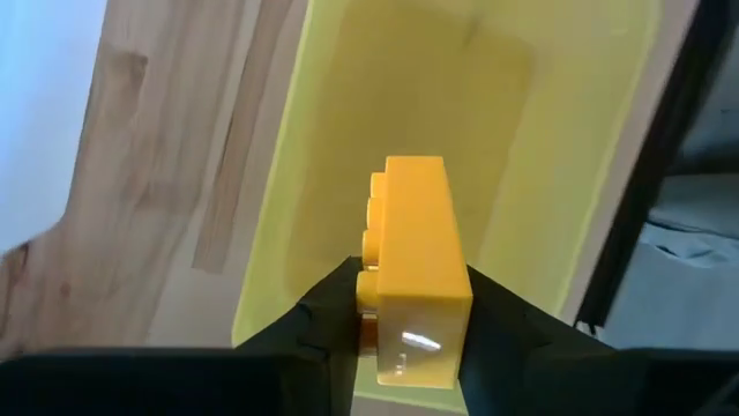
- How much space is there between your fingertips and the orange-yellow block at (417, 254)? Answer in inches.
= 1.0
